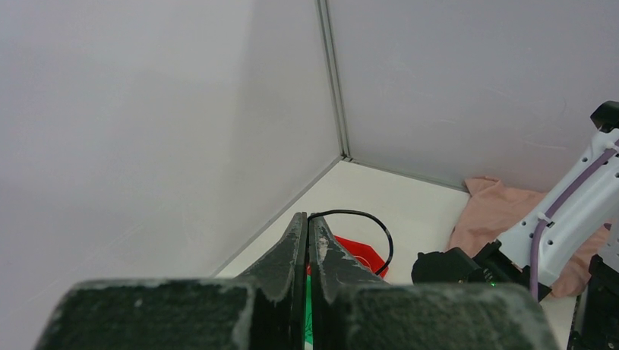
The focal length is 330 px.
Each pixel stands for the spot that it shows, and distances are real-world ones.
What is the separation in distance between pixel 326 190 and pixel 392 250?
1.097 ft

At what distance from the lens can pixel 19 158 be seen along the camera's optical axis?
0.507 m

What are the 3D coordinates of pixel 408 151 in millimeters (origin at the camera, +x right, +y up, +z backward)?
(315, 75, -1043)

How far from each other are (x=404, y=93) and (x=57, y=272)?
90.2 cm

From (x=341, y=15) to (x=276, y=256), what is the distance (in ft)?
3.164

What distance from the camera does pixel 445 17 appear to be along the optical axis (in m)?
0.766

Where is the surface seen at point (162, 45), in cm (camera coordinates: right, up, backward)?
(-28.3, 25.0, -63.2)

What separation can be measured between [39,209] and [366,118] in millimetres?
865

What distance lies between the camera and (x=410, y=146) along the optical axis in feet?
3.370

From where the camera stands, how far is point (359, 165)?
1.111 m

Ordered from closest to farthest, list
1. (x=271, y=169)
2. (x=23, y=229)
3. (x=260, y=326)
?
(x=260, y=326), (x=23, y=229), (x=271, y=169)

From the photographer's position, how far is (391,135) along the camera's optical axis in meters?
1.053

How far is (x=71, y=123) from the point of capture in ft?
1.800

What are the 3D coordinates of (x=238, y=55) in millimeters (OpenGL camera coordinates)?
(-168, 280, -772)

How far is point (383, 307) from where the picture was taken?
3.2 centimetres

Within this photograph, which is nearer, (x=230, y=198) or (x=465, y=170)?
(x=230, y=198)

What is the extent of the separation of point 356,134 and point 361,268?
1080 mm

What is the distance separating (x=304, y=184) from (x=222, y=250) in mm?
349

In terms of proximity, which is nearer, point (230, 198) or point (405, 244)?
point (405, 244)

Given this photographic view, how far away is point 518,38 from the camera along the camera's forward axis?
69.9 cm

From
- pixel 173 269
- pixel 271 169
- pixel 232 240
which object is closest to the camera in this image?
pixel 173 269

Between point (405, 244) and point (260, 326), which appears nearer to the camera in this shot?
point (260, 326)

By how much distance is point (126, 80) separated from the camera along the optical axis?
598 mm
